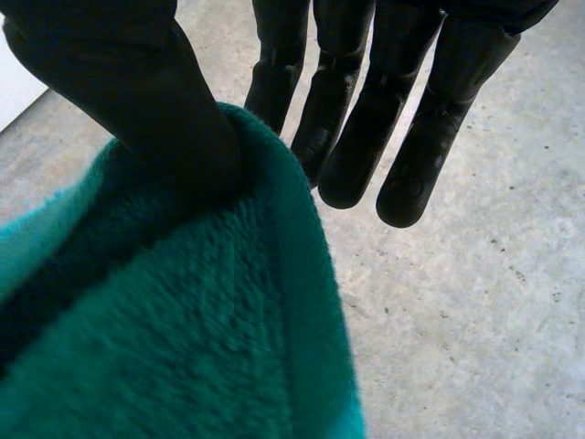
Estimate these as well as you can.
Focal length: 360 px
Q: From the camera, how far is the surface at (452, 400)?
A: 64.8 centimeters.
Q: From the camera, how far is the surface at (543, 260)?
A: 71.7 centimeters.
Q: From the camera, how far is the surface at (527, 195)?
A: 75.9 centimeters.
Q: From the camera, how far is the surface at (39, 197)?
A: 80.1 centimeters.
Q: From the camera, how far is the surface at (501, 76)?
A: 84.7 centimeters.
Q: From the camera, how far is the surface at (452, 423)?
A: 63.7 centimeters.
